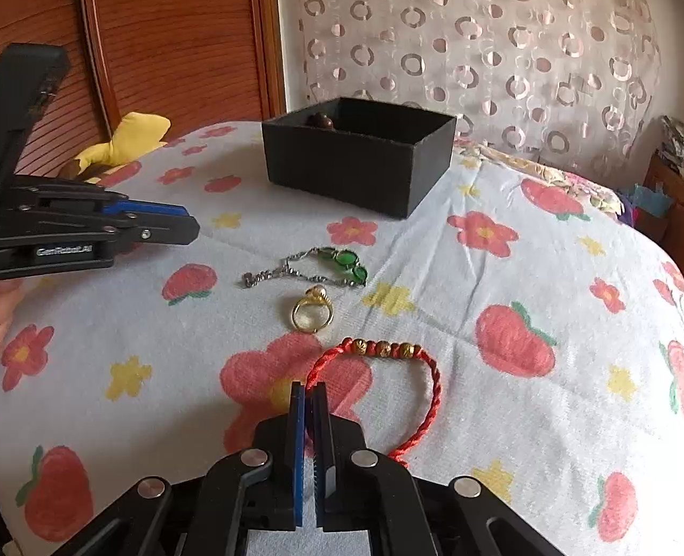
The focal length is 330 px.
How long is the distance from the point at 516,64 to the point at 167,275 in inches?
81.92

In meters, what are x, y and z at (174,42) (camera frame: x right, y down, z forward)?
(-0.490, -0.765, 0.740)

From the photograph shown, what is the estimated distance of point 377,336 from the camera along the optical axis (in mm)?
156

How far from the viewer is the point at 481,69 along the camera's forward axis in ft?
5.009

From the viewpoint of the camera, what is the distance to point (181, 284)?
0.182m

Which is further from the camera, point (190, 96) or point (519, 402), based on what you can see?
point (190, 96)

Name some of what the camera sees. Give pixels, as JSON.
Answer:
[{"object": "red cord bracelet", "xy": [384, 373]}, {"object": "gold ring", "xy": [312, 309]}]

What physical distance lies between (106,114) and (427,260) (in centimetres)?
92.0

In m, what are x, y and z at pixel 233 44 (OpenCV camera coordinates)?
(-0.371, -0.896, 0.958)

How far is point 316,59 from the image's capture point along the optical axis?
1.893 meters

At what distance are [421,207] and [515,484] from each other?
20.3 cm

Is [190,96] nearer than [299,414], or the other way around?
[299,414]

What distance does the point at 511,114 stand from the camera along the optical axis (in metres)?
1.619

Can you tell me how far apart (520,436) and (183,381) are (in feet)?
0.506

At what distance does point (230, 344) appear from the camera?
5.90 inches

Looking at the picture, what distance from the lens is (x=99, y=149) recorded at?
534 millimetres

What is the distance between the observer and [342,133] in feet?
0.704

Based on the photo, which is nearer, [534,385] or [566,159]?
[534,385]
